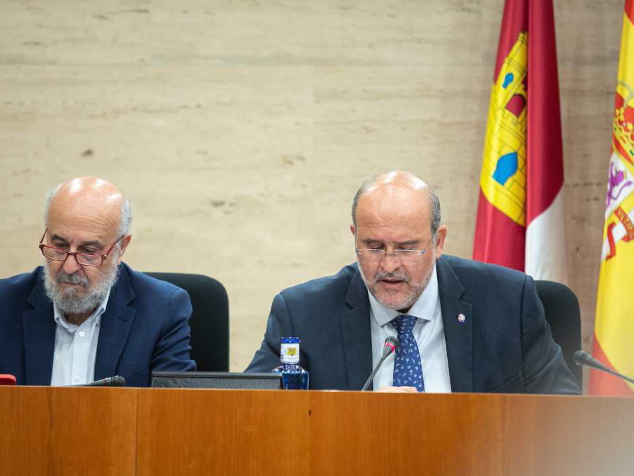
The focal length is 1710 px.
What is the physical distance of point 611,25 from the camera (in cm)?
820

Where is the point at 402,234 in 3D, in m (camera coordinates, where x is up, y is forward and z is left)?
(0.01, 5.22, -0.26)

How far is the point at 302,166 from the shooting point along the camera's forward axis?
8251mm

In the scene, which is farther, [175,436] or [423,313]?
[423,313]

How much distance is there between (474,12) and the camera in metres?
8.27

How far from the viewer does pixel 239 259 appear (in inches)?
324

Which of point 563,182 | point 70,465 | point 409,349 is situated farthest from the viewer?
point 563,182

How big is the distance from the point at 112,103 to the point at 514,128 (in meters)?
1.99

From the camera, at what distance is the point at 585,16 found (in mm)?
8215

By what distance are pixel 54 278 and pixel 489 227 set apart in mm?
2653

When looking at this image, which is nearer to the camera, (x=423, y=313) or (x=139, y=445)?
(x=139, y=445)

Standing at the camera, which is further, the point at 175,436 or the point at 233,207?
the point at 233,207

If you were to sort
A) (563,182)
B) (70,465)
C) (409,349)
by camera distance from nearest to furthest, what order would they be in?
(70,465), (409,349), (563,182)

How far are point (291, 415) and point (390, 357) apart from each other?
6.81ft

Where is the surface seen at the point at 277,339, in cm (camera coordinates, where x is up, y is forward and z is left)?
(-32, 536, 12)

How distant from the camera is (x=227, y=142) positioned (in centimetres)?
825

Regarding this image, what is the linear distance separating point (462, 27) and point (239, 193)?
1.34m

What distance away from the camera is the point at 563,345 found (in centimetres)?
571

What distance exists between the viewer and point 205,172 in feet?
27.1

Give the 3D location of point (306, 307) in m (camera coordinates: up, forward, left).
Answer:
(-0.22, 5.46, 0.03)

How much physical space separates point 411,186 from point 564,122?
9.86 feet

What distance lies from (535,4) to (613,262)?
47.6 inches

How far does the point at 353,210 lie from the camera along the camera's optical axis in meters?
5.46
